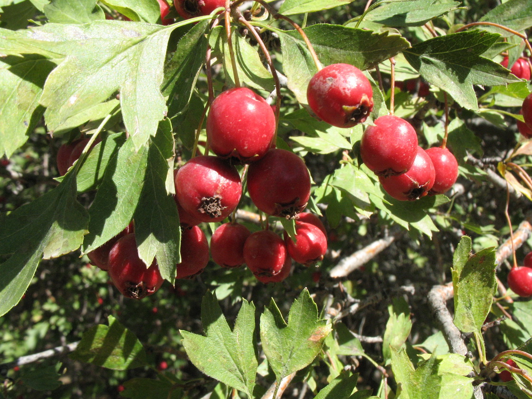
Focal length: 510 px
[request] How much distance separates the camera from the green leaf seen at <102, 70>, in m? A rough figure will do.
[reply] around 0.10 meters
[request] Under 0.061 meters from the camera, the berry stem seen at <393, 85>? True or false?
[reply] false
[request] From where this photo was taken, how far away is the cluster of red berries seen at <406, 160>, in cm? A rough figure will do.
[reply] around 11 centimeters
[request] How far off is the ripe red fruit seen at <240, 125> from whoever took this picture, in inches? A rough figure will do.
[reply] around 4 inches
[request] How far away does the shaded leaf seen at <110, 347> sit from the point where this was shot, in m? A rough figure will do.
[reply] around 0.15 meters
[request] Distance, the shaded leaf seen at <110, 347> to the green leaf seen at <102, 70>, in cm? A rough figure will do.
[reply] around 9 centimeters
